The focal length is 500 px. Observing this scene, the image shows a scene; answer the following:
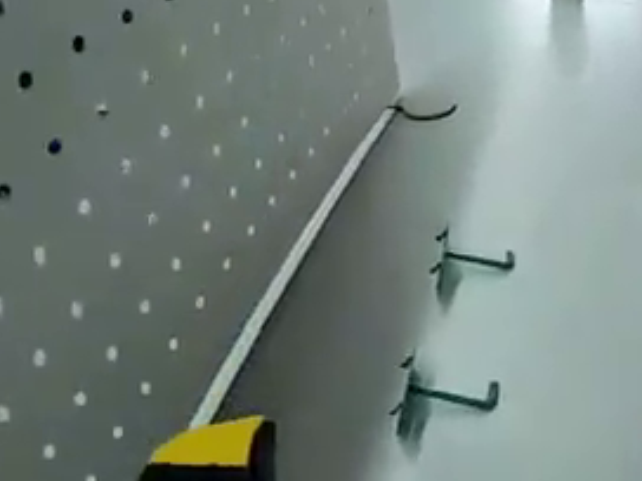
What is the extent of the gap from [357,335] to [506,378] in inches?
3.20

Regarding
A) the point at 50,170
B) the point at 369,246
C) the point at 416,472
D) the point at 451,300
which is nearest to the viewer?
the point at 50,170

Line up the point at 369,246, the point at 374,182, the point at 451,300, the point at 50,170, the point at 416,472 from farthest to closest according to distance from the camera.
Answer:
the point at 374,182
the point at 369,246
the point at 451,300
the point at 416,472
the point at 50,170

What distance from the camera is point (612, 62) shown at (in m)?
0.426

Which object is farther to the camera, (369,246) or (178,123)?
(369,246)

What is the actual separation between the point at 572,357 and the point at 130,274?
7.95 inches

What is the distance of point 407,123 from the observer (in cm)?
41.7

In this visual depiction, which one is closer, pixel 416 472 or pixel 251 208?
pixel 416 472

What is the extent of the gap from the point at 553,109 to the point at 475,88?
0.086 meters

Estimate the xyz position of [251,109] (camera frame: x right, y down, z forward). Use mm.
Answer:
(-39, -67, 258)

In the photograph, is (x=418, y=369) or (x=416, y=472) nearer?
(x=416, y=472)

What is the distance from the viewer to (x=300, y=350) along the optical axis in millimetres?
264

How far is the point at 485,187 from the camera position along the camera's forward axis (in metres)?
0.327

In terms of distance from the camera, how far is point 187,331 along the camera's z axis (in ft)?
0.761

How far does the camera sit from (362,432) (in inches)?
8.63

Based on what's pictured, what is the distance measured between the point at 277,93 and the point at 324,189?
87mm

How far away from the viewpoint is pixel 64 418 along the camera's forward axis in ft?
0.545

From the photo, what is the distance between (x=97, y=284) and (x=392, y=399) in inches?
5.53

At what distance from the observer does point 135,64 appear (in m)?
0.183

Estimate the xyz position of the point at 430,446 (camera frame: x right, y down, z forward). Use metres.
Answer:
(0.043, 0.092, 0.204)

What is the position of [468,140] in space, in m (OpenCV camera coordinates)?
(0.115, -0.079, 0.375)

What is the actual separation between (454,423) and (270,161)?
0.553ft

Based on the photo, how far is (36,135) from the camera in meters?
0.149
